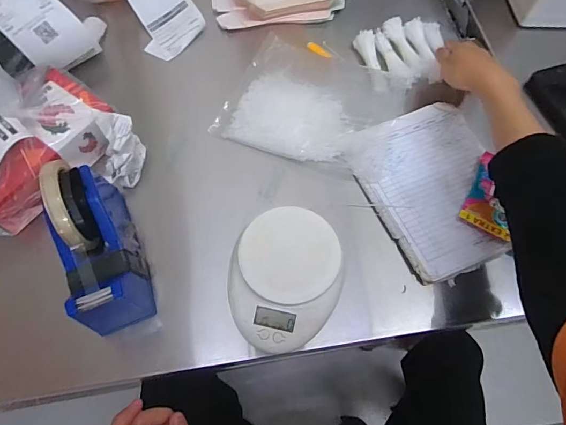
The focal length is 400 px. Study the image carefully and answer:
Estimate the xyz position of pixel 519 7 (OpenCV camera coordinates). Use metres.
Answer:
(0.342, -0.297, 0.574)

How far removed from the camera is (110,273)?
37.6 centimetres

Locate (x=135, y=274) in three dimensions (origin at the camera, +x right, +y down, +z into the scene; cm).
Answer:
(-14.9, 6.3, 40.0)

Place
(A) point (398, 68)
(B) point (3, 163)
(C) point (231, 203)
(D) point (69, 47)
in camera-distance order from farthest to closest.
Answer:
(C) point (231, 203), (A) point (398, 68), (D) point (69, 47), (B) point (3, 163)

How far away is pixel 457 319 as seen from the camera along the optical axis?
543 millimetres

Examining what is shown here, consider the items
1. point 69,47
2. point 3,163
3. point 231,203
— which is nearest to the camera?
point 3,163

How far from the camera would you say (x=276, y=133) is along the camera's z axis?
1.619ft

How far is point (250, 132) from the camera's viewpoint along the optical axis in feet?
1.632

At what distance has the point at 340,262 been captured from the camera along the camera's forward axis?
414 mm

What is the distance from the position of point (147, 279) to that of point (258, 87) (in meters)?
0.290

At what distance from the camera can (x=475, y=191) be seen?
476 millimetres

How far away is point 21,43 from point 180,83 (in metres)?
0.324

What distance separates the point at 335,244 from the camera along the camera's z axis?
1.377 ft

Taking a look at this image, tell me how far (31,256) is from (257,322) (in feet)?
1.125

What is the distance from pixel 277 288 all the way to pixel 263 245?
0.047 meters

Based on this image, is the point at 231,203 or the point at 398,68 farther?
the point at 231,203

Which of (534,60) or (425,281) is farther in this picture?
(534,60)

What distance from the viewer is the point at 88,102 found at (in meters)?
0.464

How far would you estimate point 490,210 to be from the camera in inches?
18.03

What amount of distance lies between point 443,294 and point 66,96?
0.548 m

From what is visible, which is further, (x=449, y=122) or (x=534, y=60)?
(x=534, y=60)

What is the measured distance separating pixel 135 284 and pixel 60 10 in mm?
363

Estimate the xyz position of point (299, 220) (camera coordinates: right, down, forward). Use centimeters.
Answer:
(1.8, 0.8, 42.8)
